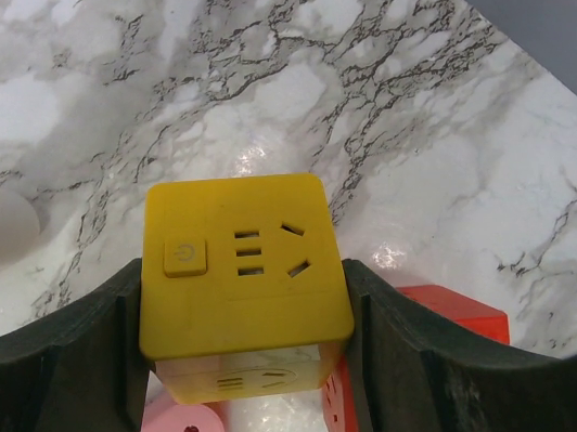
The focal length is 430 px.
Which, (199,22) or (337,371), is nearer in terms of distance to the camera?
(337,371)

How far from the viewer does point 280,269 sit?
0.120 m

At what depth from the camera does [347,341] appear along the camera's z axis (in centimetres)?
11.6

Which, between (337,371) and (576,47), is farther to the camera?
(576,47)

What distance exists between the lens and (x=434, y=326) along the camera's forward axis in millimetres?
88

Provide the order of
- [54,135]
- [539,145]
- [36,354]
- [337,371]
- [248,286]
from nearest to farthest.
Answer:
[36,354] → [248,286] → [337,371] → [54,135] → [539,145]

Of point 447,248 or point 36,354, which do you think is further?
point 447,248

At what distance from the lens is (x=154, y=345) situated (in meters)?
0.107

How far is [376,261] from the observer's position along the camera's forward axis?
0.663 feet

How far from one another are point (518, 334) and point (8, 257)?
0.758 feet

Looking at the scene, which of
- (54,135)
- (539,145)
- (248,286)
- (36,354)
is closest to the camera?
(36,354)

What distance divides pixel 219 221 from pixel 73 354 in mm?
58

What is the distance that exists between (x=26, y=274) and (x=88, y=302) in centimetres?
11.2

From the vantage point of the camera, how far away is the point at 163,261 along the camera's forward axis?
119mm

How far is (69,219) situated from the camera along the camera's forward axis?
0.620 feet

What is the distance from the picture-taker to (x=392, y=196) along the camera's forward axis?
202mm

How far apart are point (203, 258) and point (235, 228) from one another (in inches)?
0.54

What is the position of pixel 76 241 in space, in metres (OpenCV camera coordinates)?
(-0.097, 0.012, 0.189)

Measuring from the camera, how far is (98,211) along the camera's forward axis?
0.623 ft

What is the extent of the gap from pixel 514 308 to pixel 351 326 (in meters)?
0.132

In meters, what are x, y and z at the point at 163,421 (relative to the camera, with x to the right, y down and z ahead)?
(-0.050, 0.082, 0.165)

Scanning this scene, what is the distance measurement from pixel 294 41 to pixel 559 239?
0.159 m

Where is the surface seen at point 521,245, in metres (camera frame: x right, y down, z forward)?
(0.112, 0.014, 0.209)
